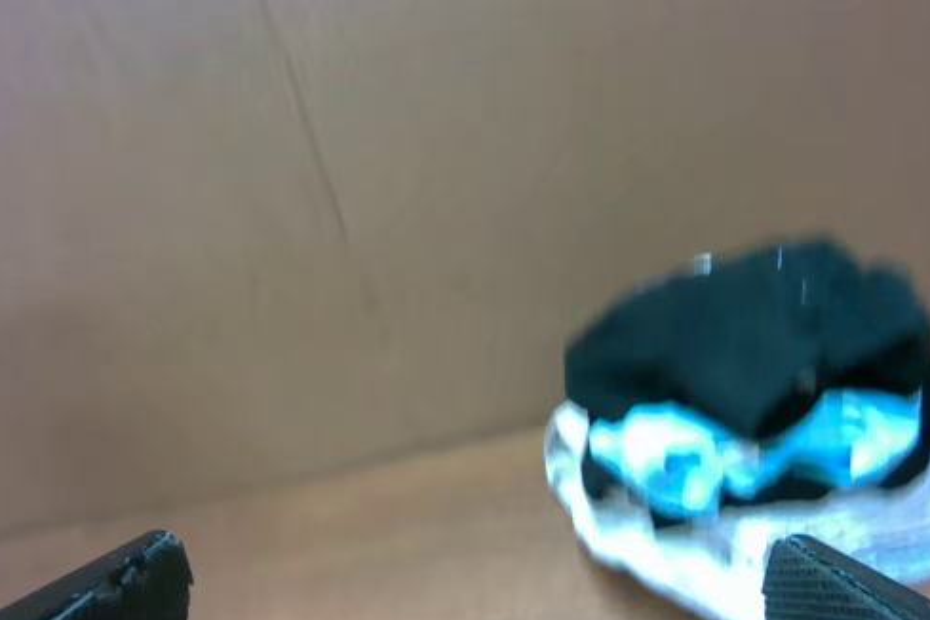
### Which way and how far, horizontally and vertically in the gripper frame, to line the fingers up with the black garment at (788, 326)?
19.5 cm right, then 8.2 cm down

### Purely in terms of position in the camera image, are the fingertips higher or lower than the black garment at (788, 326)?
lower

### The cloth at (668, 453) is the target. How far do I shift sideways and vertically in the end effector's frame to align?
11.7 cm right, then 15.0 cm down

